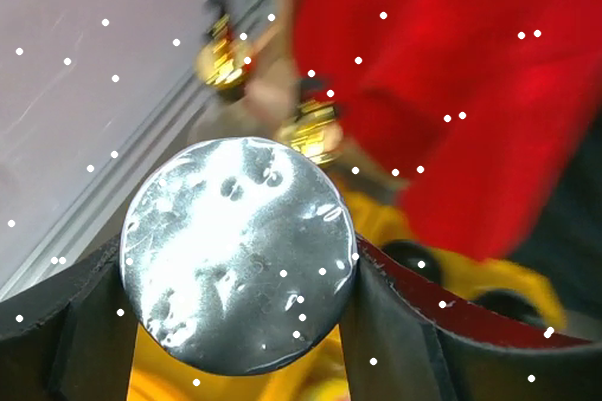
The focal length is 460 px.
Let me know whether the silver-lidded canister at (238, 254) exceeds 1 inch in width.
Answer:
Yes.
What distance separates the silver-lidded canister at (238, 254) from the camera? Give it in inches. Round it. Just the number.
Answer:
4
